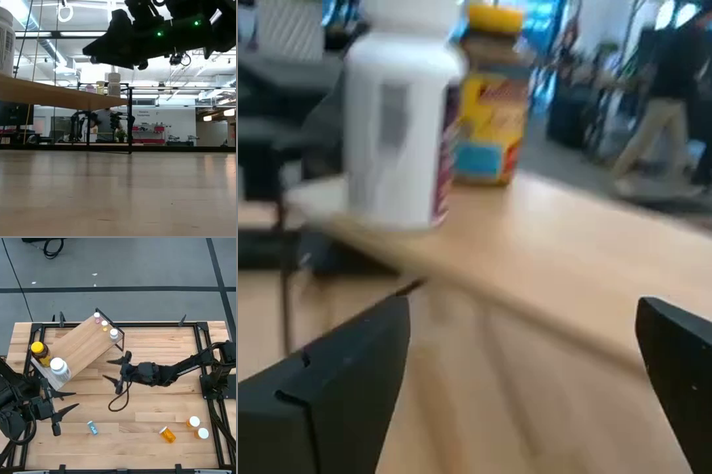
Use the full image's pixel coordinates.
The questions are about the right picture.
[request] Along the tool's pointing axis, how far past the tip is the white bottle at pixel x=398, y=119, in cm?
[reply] 12.6 cm
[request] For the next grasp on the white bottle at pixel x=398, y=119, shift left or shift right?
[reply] left
